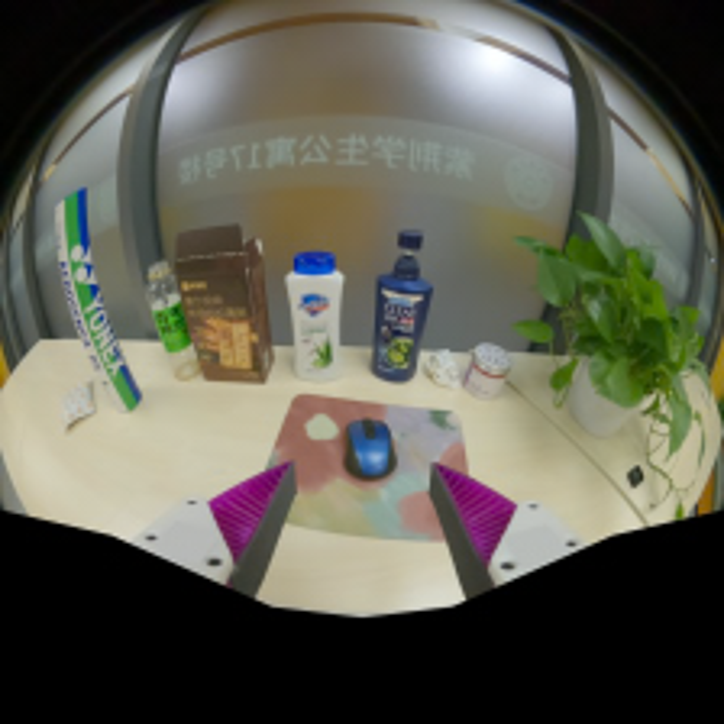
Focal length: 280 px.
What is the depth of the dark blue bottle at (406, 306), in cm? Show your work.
Real span ~ 7.4 cm
Endpoints: (375, 305), (427, 308)
Span in the image = sqrt((427 - 375)**2 + (308 - 305)**2) = 52 px
Depth = focal length * real span / span in the image = 280 * 7.4 / 52 = 39.8 cm
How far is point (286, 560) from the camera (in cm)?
23.4
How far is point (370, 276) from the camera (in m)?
0.558
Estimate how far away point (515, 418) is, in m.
0.412
